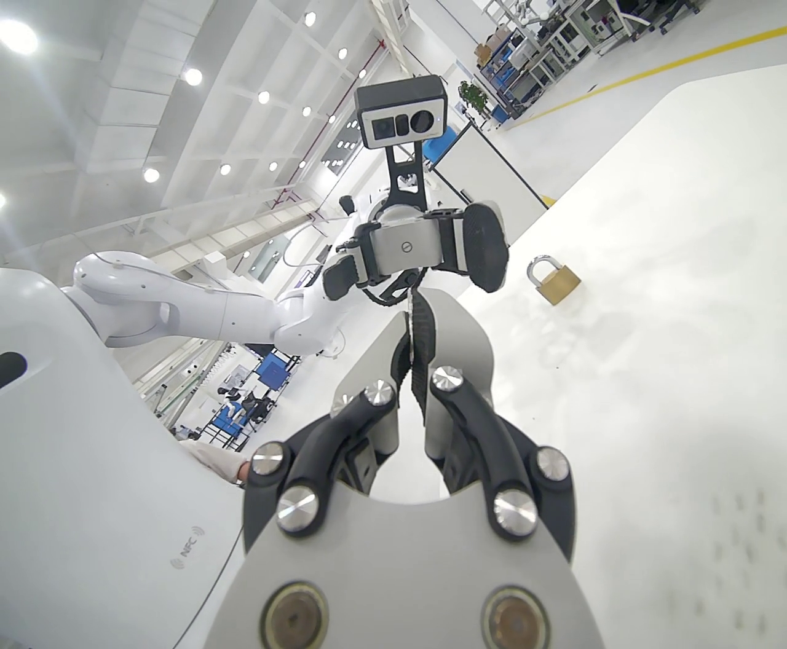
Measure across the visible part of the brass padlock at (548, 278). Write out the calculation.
Physical size ≈ 4.1 cm
Opposite edges: (538, 290), (562, 264)
Size in pixels = sqrt((562 - 538)^2 + (290 - 264)^2) = 35 px
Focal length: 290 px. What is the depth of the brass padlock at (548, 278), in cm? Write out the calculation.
Distance from the camera = focal length * physical size / size in pixels = 290 * 4.1 / 35 = 34.0 cm
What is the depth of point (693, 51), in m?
1.852
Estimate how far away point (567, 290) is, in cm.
35.2
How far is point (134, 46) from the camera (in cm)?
219.2
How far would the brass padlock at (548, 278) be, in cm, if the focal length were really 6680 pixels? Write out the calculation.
Distance from the camera = focal length * physical size / size in pixels = 6680 * 4.1 / 35 = 782.5 cm
